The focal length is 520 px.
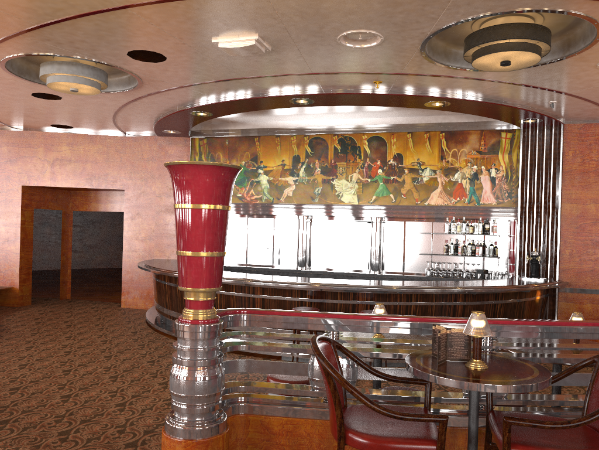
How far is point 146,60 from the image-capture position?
22.4 ft

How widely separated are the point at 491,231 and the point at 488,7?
5.50 metres

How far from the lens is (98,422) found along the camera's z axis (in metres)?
4.50

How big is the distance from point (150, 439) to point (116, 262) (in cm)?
1829

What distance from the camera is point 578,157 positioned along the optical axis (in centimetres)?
829

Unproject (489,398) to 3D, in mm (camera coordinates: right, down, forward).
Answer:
(956, 837, 2611)

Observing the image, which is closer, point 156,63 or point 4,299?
point 156,63

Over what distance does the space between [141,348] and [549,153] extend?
703cm

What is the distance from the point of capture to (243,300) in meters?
7.19

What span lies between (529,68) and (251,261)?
20.8ft

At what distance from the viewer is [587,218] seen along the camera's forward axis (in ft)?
27.1

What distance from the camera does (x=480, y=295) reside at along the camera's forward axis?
23.2ft

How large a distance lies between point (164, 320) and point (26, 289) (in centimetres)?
389

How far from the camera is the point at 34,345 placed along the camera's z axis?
7.22 metres

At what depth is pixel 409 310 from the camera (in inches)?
268

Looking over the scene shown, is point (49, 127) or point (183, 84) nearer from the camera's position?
point (183, 84)

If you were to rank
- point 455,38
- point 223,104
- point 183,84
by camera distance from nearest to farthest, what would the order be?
point 455,38 < point 183,84 < point 223,104

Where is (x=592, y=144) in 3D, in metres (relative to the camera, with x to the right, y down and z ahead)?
(4.66, -1.39, 8.23)

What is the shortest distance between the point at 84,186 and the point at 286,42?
6984 mm

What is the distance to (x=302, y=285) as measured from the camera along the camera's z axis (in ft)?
21.7

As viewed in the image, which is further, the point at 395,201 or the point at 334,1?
the point at 395,201

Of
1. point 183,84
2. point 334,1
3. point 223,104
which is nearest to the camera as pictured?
point 334,1

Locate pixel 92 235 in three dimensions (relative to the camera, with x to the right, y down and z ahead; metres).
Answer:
(-8.24, 0.12, 20.67)
